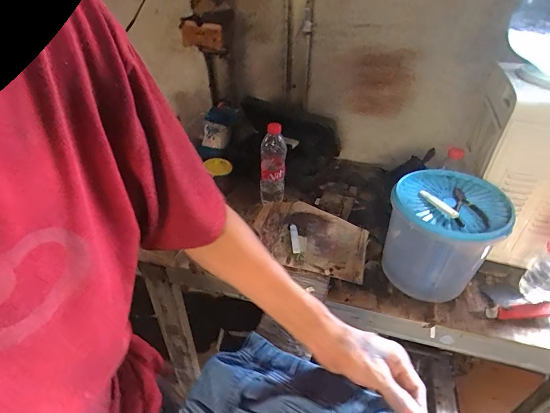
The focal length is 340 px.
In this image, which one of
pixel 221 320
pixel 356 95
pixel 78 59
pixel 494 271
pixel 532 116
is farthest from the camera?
pixel 221 320

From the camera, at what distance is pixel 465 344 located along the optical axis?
0.651m

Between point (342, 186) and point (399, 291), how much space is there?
1.055ft

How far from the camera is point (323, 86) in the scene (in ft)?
3.509

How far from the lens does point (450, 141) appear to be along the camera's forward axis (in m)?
0.945

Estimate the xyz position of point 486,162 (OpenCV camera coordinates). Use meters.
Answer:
(0.428, -0.088, 0.686)

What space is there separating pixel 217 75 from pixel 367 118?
1.570 feet

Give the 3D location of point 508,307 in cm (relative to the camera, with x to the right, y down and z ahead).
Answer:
(45.4, 19.6, 66.1)

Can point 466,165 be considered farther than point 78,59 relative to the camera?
Yes

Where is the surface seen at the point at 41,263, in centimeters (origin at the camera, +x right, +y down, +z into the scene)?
(-16.9, 4.1, 24.5)

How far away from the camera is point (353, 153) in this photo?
1.232 metres

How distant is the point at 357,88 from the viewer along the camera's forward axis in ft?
3.325

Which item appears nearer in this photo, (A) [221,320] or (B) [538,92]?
(B) [538,92]

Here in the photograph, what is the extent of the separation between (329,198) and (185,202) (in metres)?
0.575

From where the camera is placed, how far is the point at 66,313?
0.281 metres

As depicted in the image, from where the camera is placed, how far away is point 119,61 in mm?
254

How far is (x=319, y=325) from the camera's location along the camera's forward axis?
1.328ft

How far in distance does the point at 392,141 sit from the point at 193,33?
0.671 m

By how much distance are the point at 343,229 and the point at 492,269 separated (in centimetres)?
34.9

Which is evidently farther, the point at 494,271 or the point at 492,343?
the point at 494,271

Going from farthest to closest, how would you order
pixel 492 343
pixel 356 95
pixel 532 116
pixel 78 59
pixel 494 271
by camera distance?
1. pixel 356 95
2. pixel 494 271
3. pixel 492 343
4. pixel 532 116
5. pixel 78 59

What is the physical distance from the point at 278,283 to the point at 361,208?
53.5 centimetres

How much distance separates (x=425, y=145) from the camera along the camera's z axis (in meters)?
1.022
